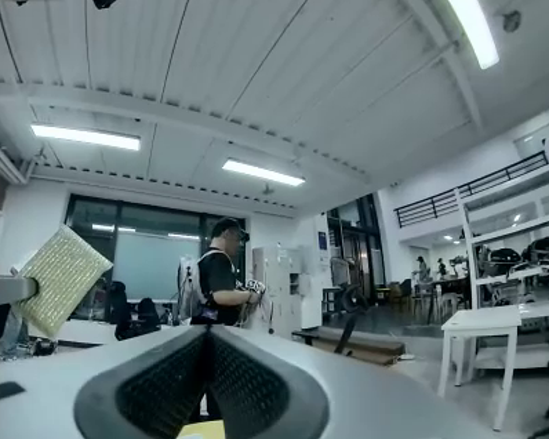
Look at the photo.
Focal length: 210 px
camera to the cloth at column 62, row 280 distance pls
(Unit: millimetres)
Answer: approximately 166 millimetres
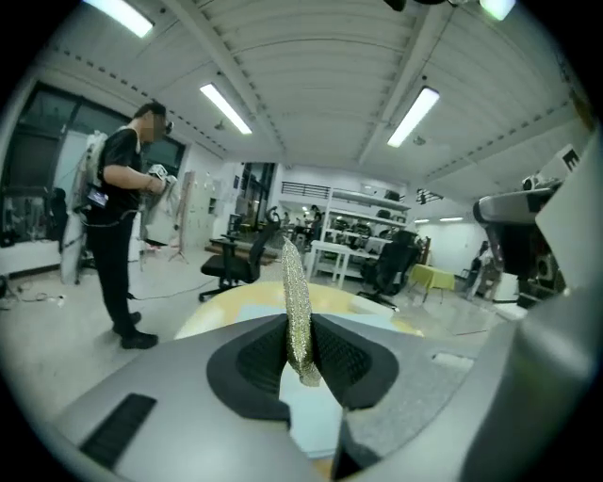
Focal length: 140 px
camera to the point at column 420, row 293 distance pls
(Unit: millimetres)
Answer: approximately 2994 millimetres
